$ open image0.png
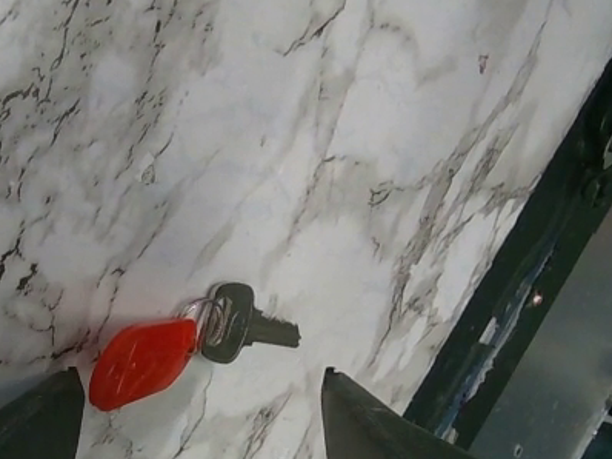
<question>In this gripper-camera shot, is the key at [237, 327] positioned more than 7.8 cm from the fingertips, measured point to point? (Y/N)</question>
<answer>N</answer>
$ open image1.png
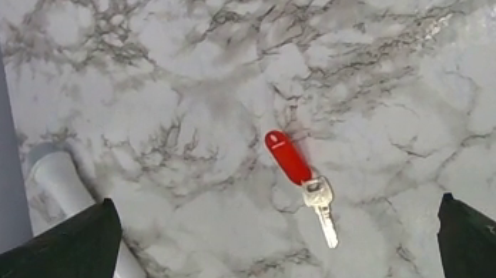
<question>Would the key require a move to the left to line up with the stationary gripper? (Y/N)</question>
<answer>Y</answer>
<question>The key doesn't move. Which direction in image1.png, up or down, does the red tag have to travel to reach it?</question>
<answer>down</answer>
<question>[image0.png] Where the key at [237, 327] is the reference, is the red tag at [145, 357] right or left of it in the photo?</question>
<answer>left</answer>
